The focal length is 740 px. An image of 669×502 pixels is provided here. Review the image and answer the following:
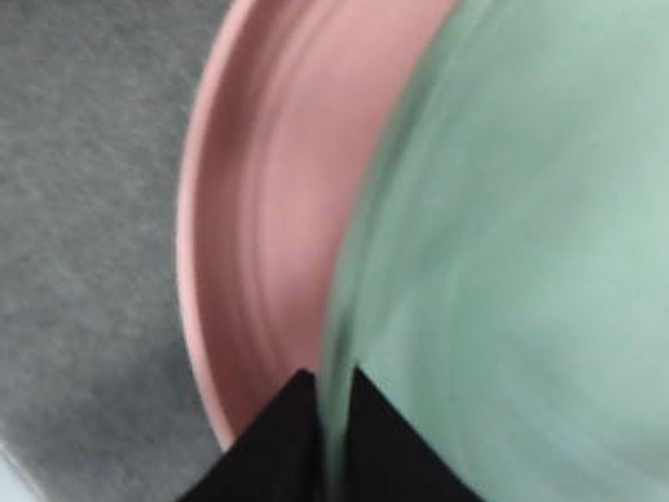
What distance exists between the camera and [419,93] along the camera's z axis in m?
0.106

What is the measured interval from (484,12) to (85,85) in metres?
0.106

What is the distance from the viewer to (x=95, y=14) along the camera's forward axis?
0.172 meters

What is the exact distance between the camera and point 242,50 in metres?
0.151

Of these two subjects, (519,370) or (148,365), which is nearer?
(519,370)

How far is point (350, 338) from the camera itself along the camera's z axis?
111mm

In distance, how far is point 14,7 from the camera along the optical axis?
0.167 m

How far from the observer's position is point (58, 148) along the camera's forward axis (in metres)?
0.172

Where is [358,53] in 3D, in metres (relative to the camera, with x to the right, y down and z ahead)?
(0.006, -0.047, 0.174)

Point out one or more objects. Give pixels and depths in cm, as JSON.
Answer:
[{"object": "green plate", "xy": [611, 269], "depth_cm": 14.0}, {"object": "pink plate", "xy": [280, 153], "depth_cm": 17.0}]

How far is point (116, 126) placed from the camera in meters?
0.175

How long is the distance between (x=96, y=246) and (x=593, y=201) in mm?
111

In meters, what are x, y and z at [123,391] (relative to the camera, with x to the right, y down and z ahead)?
(-0.051, 0.034, 0.182)

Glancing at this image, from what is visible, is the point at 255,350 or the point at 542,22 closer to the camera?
the point at 542,22

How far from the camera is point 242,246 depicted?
166mm

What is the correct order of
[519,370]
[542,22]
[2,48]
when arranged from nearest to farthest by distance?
1. [542,22]
2. [519,370]
3. [2,48]

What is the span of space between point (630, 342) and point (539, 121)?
0.051 metres
